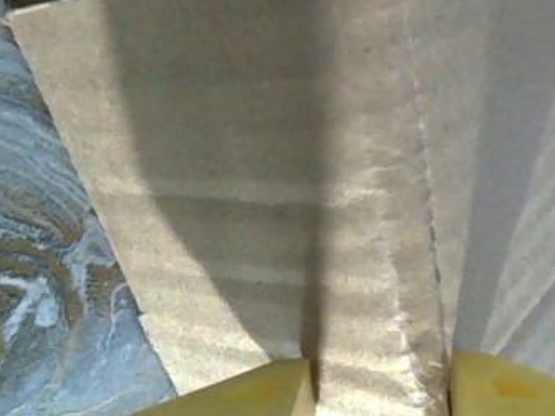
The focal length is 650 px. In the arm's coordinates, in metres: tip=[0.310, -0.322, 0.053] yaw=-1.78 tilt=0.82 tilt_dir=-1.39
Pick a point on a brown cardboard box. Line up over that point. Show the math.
Brown cardboard box: pixel (300, 35)
Where the gripper would land: (378, 393)
Gap right in the image ≈ -0.019 m
Gap up in the image ≈ 0.050 m
Image right, in the arm's axes = (cos(yaw), sin(yaw)) = (cos(-1.78), sin(-1.78)) = (-0.208, -0.978)
Image up, in the arm's axes = (-sin(yaw), cos(yaw)) = (0.978, -0.208)
Move = gap right × image right + gap up × image up = -0.019 × (-0.208, -0.978) + 0.050 × (0.978, -0.208) = (0.053, 0.008) m
Target = tip + move = (0.310, -0.322) + (0.053, 0.008) = (0.363, -0.314) m
Length of the move = √(0.053² + 0.008²) = 0.054 m
Lined up before the move (within 0.02 m)? 0.054 ≥ 0.02, so no
